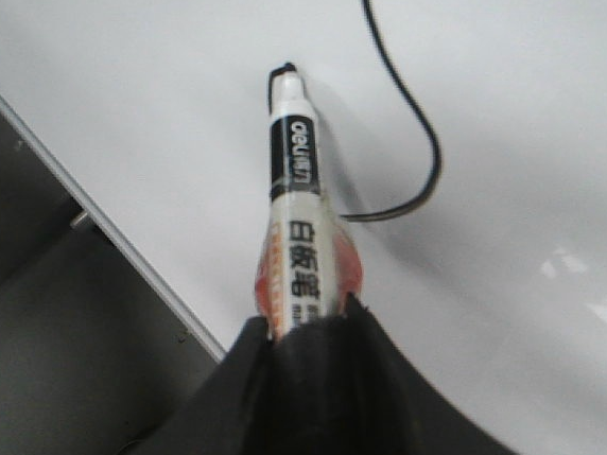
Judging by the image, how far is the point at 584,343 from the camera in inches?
5.70

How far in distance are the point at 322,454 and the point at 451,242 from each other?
94mm

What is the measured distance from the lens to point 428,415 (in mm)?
76

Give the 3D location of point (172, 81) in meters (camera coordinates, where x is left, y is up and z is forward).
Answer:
(0.057, 0.063, 0.226)

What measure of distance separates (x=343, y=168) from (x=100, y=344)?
3.361 feet

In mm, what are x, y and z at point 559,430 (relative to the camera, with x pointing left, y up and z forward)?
(-79, -62, 164)

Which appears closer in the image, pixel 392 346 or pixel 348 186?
pixel 392 346

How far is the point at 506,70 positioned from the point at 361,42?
0.044 metres

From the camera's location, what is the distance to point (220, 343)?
322mm

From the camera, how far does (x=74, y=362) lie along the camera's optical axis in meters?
1.068

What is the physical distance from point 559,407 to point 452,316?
0.040 metres

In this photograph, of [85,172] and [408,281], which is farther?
[85,172]

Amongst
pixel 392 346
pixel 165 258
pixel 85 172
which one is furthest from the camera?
pixel 85 172

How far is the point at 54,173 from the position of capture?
388mm

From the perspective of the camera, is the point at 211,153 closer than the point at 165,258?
Yes

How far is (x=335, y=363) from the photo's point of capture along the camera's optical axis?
3.71 inches

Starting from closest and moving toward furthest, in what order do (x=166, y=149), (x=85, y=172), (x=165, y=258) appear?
1. (x=166, y=149)
2. (x=165, y=258)
3. (x=85, y=172)

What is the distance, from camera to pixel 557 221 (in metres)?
0.135

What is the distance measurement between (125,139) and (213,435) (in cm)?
23.9

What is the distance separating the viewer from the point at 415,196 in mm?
164

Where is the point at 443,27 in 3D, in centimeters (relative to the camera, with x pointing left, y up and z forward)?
(-3.6, 5.1, 13.3)

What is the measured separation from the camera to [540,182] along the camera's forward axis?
0.438 feet

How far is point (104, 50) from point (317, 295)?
19.6cm
